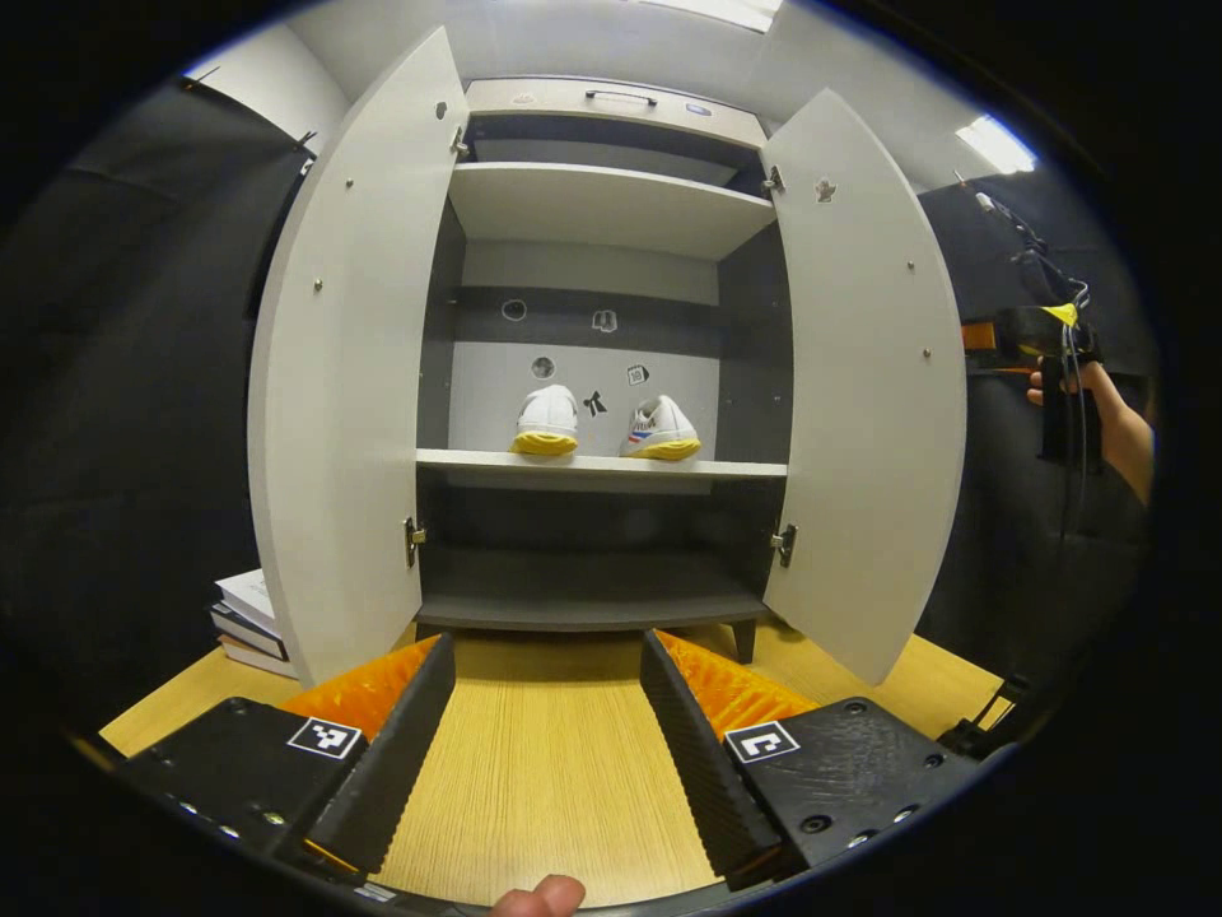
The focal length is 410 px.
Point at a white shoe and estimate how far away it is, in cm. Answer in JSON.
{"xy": [661, 437], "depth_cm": 42.4}
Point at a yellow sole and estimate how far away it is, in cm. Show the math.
Location: (542, 443)
Opposite edges: (513, 441), (576, 447)
Apparent size = sqrt((576 - 513)^2 + (447 - 441)^2) = 63 px
Actual size: about 6.4 cm
Distance = focal length * actual size / apparent size = 410 * 6.4 / 63 = 41.7 cm
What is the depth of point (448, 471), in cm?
65.1
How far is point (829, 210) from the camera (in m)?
0.305
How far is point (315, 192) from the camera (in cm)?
15.5
